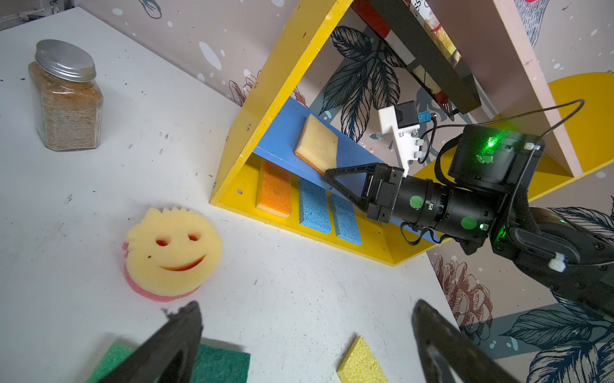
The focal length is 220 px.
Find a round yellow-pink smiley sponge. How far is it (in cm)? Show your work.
Pixel: (172, 248)
Edges: (138, 223), (202, 284)
Apparent span = √((202 − 138)² + (284 − 223)²) = 88 px
Actual span ≈ 9.9 cm
Distance from the camera = focal length × actual span ÷ apparent span = 220 × 9.9 ÷ 88 = 24.8 cm
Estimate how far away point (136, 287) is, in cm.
23.8
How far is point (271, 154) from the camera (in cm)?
29.7
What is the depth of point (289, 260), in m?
0.398
